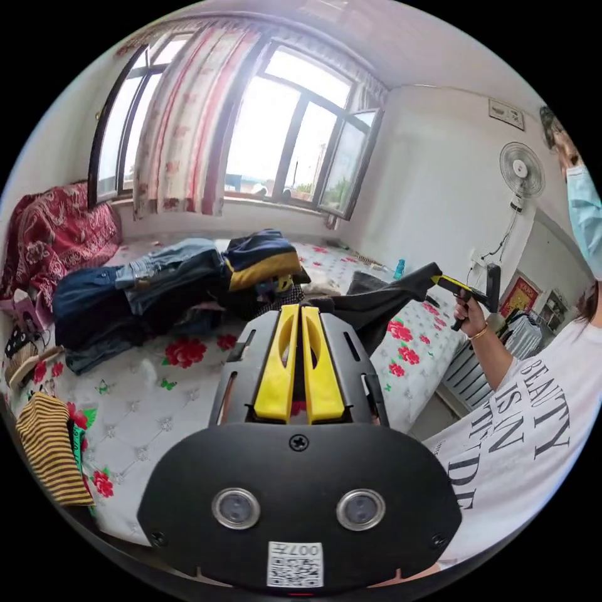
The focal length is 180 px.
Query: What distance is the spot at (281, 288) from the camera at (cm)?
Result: Roughly 68.5 cm.
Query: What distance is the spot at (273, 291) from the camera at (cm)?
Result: Roughly 68.8 cm.
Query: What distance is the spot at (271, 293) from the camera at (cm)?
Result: Roughly 69.5 cm.
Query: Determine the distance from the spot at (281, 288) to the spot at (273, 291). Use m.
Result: About 0.037 m.
